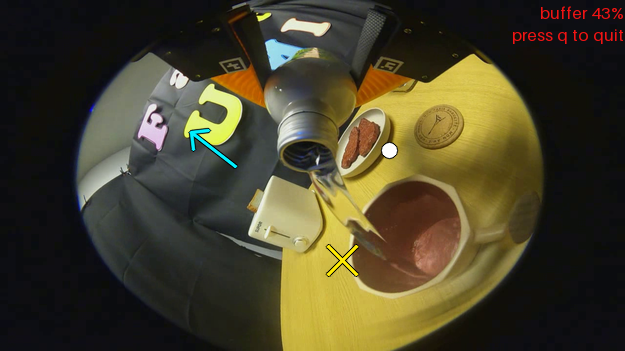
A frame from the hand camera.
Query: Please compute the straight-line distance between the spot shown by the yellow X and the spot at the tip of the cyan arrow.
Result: 87.7 centimeters
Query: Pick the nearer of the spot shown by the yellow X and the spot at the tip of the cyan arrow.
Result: the spot shown by the yellow X
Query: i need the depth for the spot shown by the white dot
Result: 27.5 centimeters
